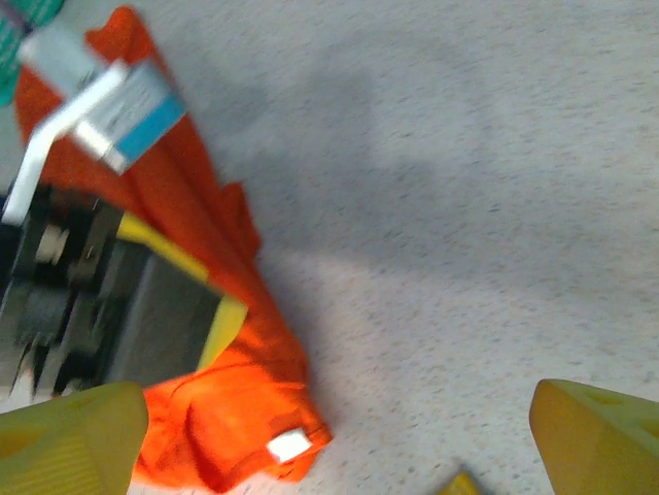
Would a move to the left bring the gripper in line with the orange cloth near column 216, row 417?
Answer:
Yes
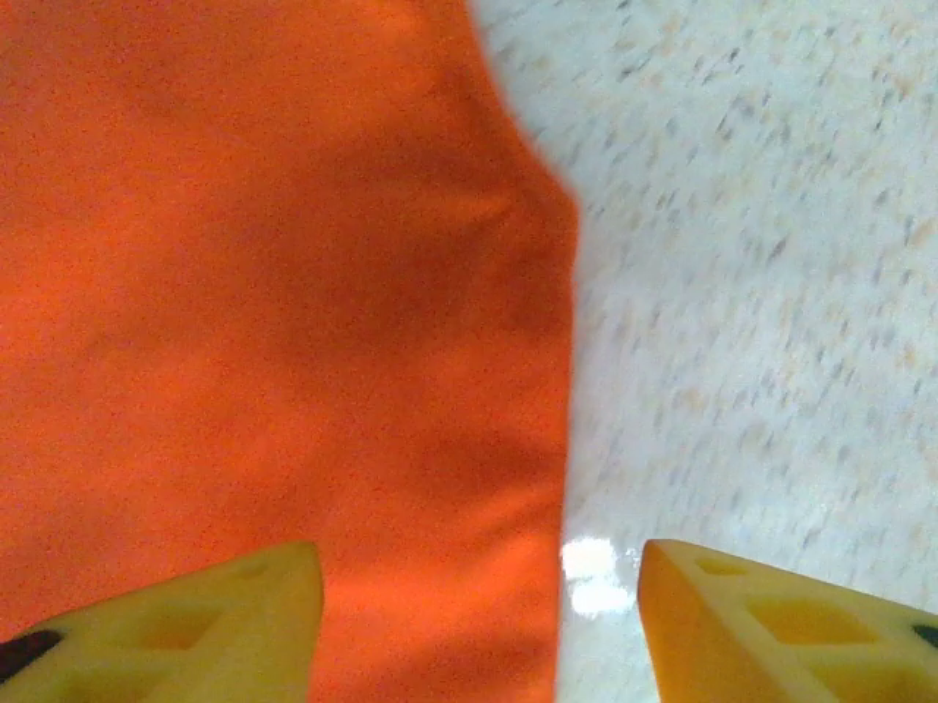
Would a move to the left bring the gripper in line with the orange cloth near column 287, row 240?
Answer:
Yes
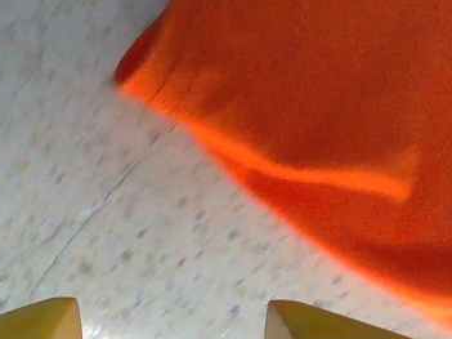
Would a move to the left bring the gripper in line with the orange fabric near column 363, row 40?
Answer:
No
